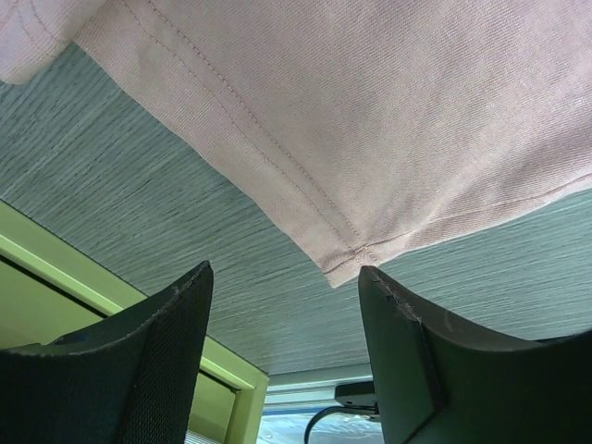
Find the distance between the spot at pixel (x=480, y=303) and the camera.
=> roughly 188 millimetres
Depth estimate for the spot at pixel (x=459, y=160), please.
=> roughly 126 millimetres
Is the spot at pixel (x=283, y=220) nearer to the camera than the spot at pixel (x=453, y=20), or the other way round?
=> the spot at pixel (x=453, y=20)
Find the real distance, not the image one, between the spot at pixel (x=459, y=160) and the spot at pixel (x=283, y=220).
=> roughly 74 millimetres
